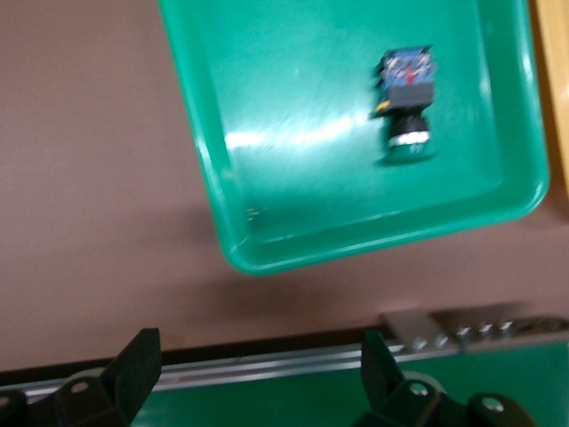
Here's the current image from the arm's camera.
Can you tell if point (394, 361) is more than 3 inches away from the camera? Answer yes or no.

yes

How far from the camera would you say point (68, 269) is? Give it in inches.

11.6 inches

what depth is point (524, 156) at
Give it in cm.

26.0 centimetres

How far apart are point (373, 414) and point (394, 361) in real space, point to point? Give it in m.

0.038 metres

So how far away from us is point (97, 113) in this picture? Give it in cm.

27.7 centimetres

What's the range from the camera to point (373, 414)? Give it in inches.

3.5 inches

